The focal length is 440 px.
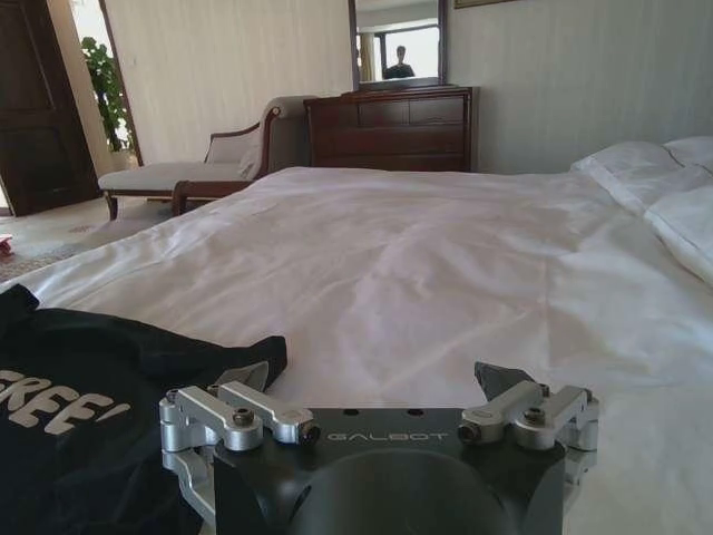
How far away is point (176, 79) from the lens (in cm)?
392.4

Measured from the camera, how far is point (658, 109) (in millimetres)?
2783

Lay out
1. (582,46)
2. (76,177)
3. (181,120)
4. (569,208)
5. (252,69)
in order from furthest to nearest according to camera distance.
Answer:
(76,177)
(181,120)
(252,69)
(582,46)
(569,208)

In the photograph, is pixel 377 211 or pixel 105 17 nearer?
pixel 377 211

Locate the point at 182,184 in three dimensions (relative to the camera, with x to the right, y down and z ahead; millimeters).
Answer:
(-727, -371, 1864)

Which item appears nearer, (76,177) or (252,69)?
(252,69)

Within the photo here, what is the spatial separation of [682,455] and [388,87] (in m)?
3.32

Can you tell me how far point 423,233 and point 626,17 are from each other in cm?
287.1

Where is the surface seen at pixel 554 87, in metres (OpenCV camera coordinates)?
(1.375, -1.247, 2.937)

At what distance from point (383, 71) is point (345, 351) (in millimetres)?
3175

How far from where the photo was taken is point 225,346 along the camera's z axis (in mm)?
527

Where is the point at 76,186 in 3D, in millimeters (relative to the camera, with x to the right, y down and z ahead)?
(-2974, -911, 4668)

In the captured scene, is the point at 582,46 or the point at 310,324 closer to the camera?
the point at 310,324

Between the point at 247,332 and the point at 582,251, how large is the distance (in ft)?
1.69

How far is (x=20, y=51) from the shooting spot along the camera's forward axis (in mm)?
4111

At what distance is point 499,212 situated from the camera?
0.90 m

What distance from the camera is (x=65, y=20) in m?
4.37

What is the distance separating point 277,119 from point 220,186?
1.36 metres

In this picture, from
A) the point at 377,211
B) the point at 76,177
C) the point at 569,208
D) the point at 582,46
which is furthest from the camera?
the point at 76,177

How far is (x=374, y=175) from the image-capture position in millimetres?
1399

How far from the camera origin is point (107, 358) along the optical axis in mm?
505

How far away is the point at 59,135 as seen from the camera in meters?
4.48

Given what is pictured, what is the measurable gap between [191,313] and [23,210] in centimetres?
477.0
